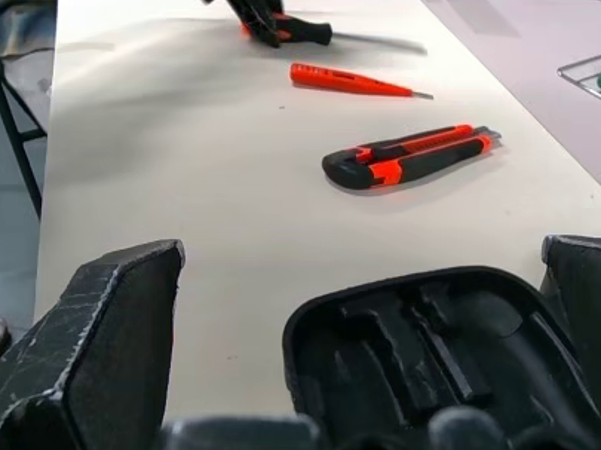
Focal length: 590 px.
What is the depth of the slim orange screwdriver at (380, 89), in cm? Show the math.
True span ≈ 12.8 cm
Endpoints: (289, 72), (432, 99)
Span in the image = √((432 - 289)² + (99 - 72)²) = 146 px
Depth = focal length · true span / span in the image = 590 · 12.8 / 146 = 51.7 cm
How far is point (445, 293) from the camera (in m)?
0.307
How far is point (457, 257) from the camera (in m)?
0.361
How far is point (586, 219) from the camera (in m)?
0.406
